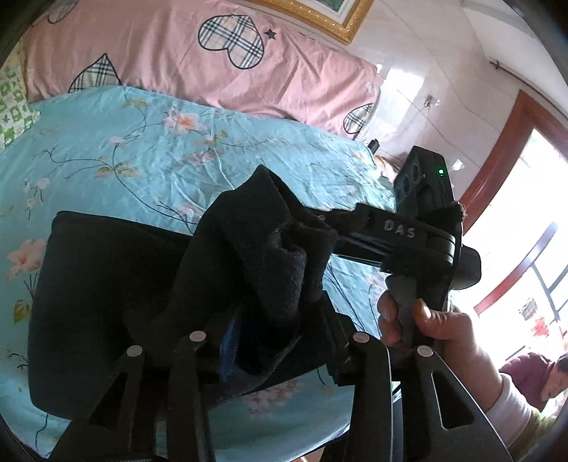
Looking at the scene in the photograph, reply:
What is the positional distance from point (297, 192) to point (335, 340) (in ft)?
1.036

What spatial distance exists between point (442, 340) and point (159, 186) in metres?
0.360

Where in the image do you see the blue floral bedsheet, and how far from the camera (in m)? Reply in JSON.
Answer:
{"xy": [142, 149], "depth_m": 0.312}

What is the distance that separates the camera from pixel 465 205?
1176 mm

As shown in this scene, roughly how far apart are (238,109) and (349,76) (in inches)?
17.98

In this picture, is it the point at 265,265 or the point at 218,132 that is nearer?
the point at 265,265

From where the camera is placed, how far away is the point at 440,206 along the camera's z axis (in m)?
0.131

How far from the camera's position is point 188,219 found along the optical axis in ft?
0.841

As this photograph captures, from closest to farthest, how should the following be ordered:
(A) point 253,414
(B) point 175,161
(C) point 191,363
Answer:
(C) point 191,363
(A) point 253,414
(B) point 175,161

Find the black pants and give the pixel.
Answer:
[107,291]

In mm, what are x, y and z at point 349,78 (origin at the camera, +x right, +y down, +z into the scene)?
(267, -605, 631)

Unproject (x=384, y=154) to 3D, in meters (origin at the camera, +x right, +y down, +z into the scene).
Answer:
(0.700, -0.562, 1.257)

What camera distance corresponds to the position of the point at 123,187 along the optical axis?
242 millimetres

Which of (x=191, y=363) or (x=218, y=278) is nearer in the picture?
(x=191, y=363)

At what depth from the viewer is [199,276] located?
0.360 feet

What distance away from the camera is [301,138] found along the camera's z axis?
586 millimetres

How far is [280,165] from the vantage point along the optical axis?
1.354 ft

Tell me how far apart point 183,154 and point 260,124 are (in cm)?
27.6

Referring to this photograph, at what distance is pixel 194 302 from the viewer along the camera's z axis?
10.7 centimetres
